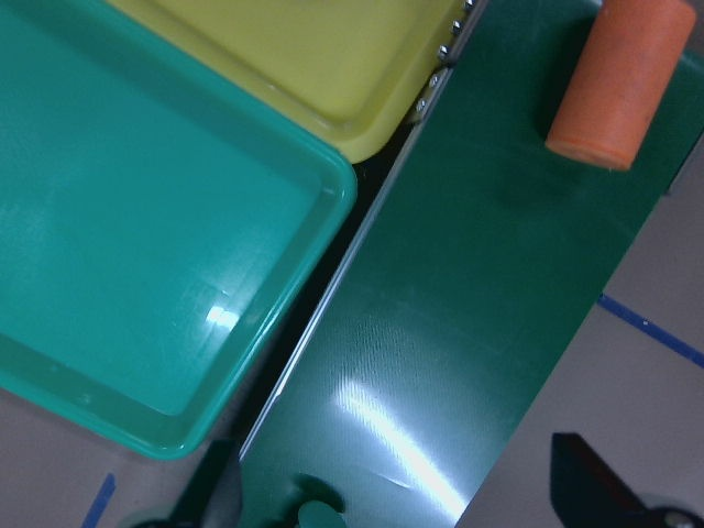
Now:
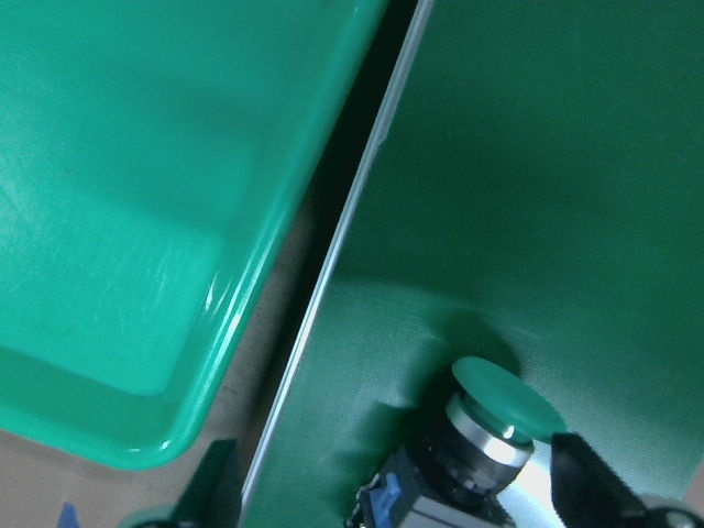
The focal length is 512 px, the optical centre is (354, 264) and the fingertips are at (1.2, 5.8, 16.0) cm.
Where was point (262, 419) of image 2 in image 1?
[239, 437]
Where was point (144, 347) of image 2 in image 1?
[174, 387]
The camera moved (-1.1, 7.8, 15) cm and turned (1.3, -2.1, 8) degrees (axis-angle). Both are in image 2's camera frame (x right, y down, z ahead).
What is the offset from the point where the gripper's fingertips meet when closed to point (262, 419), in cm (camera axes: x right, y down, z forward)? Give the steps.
In image 1: (239, 437)
Lens distortion: small
Without the rotation = (239, 437) rotated by (-1.3, 2.1, -8) degrees = (284, 462)
Shift in y = 462 - 419 = 43 px
Pixels from centre = 462 - 264 = 198 px
Depth = (focal length * move down - pixels from centre * move ahead) / shift = (512 * 7.8 - 198 * 15) / 43 = (3993.6 - 2970) / 43 = 1023.6 / 43 = 23.8 cm
Right of the camera = (x - centre x) * depth / focal length = (262 - 354) * 23.8 / 512 = -4.3 cm
Down from the camera = (y - centre y) * depth / focal length = (419 - 264) * 23.8 / 512 = 7.2 cm
From the fingertips = (right, down, depth) - fingertips = (-4.3, 7.2, 23.8) - (1.2, 5.8, 16.0) = (-5.5, 1.4, 7.8) cm
Between the fingers? no
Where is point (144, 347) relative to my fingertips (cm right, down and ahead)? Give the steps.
In image 1: (174, 387)
Lens distortion: small
Without the rotation = (174, 387) rotated by (-1.3, 2.1, -8) degrees = (213, 420)
Shift in y = 420 - 347 = 73 px
Pixels from centre = 420 - 264 = 156 px
Depth = (focal length * move down - pixels from centre * move ahead) / shift = (512 * 7.8 - 156 * 15) / 73 = (3993.6 - 2340) / 73 = 1653.6 / 73 = 22.7 cm
Right of the camera = (x - centre x) * depth / focal length = (144 - 354) * 22.7 / 512 = -9.3 cm
Down from the camera = (y - centre y) * depth / focal length = (347 - 264) * 22.7 / 512 = 3.7 cm
From the fingertips = (right, down, depth) - fingertips = (-9.3, 3.7, 22.7) - (1.2, 5.8, 16.0) = (-10.5, -2.1, 6.7) cm
Between the fingers? no
